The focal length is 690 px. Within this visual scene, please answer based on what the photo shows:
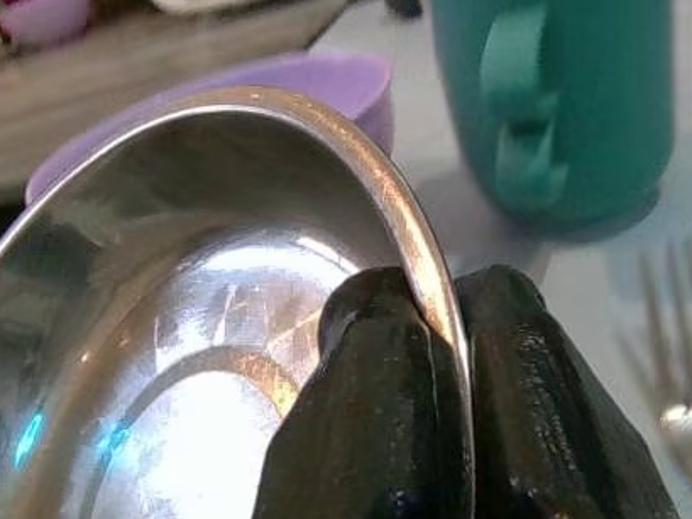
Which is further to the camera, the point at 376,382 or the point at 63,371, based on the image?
the point at 63,371

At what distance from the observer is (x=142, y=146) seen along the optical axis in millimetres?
146

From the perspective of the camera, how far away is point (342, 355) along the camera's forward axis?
0.072 meters

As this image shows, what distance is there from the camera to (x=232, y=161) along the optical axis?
14.1cm

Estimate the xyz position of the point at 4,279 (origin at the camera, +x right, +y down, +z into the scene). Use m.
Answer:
(-0.081, 0.005, 0.168)

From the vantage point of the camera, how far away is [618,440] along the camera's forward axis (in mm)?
63

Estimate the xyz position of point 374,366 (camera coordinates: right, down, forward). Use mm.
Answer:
(3, 11, 68)

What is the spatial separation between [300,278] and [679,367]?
0.099 m

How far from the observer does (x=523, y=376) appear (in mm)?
68

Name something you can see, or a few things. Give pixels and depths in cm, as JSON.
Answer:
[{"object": "plate", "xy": [149, 423], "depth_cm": 16.3}]

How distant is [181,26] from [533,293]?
82.2 cm

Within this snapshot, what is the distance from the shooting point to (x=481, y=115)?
0.647 feet

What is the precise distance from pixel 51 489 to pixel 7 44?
3.484ft

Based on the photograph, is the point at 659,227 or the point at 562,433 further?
the point at 659,227

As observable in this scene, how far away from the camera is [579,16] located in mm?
175

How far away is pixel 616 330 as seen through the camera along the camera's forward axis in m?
0.187

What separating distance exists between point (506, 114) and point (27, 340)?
135mm

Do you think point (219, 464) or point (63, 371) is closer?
point (219, 464)
